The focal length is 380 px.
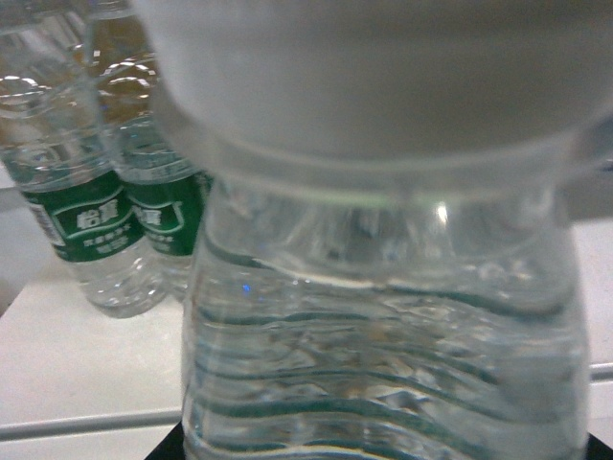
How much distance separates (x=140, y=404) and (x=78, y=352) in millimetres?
76

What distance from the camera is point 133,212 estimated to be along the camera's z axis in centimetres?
25.6

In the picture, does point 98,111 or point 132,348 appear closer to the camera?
point 98,111

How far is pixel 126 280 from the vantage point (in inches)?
10.76

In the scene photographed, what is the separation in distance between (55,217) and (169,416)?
5.45 inches

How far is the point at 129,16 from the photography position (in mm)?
189

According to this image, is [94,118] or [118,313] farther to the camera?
[118,313]

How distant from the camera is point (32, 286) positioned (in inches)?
13.18

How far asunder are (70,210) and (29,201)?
0.024 m

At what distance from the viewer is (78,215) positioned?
0.232 m

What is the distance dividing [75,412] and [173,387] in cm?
6.1

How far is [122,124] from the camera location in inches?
7.94

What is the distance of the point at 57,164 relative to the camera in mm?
216

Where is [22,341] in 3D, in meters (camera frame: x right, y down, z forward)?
(-0.216, 0.081, 0.284)

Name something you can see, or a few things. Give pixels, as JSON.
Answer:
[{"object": "clear water", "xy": [383, 355]}]

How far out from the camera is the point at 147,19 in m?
0.186

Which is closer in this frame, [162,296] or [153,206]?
[153,206]

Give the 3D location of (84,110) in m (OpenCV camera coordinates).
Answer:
(-0.126, -0.069, 0.212)
